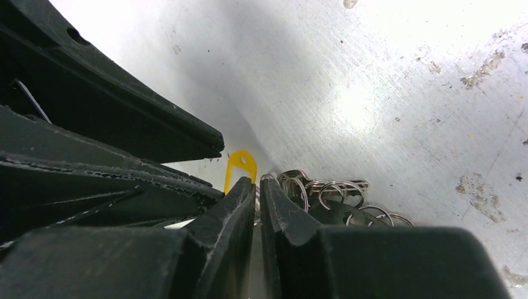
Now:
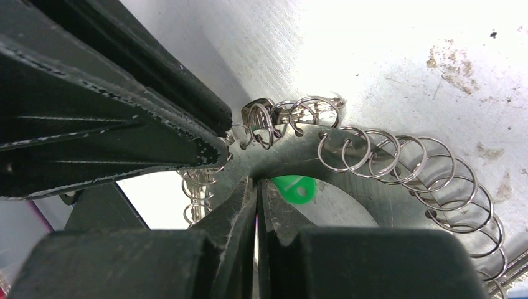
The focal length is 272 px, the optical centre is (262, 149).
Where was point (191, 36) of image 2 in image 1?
[245, 123]
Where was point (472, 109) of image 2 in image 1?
[499, 236]
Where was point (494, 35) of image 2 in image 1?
[519, 178]
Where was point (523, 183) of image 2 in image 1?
out of view
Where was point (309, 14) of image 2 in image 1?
[351, 127]
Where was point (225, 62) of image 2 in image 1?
[273, 150]
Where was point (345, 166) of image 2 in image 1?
hidden
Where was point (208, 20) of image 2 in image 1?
[261, 114]
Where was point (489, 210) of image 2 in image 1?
out of view
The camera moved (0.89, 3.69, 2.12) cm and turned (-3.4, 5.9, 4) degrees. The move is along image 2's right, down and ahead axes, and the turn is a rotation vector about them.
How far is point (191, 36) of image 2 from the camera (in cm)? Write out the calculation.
Match in image 1: (245, 123)
Lens distortion: small
With the camera's turn undone = (245, 123) rotated by (3.4, -5.9, -4) degrees = (214, 108)
Parallax in y = 108 − 36 = 72 px
Pixels from centre = 108 − 149 = -41 px
Depth = (focal length × move down − pixels from centre × move ahead) / parallax = (272 × 3.69 − (-41) × 2.12) / 72 = (1003.68 − (-86.92)) / 72 = 1090.6 / 72 = 15.1 cm
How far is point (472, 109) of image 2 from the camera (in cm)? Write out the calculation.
Match in image 1: (499, 236)
Lens distortion: small
With the camera's turn undone = (499, 236) rotated by (3.4, -5.9, -4) degrees = (455, 198)
Parallax in y = 198 − 109 = 89 px
Pixels from centre = 198 − 149 = 49 px
Depth = (focal length × move down − pixels from centre × move ahead) / parallax = (272 × 3.69 − 49 × 2.12) / 89 = (1003.68 − 103.88) / 89 = 899.8 / 89 = 10.1 cm
